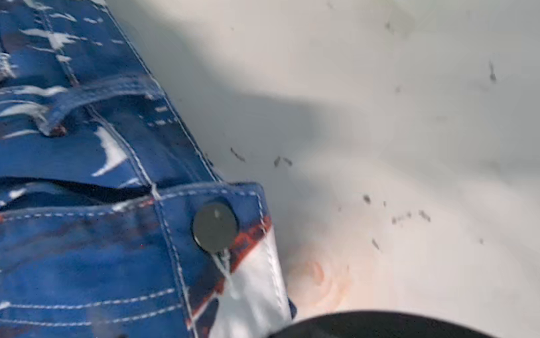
[request] How do the point at (166, 279) and the point at (381, 202) compare, which is closer to the camera?
[reply] The point at (166, 279), it seems.
[request] Can you tell how far the dark round button at (216, 224) is from the camera? No need to be exact.
[reply] Around 6 inches.
[request] Guess how far the point at (46, 85) is from the lens. No need to be exact.
[reply] Somewhere near 7 inches.
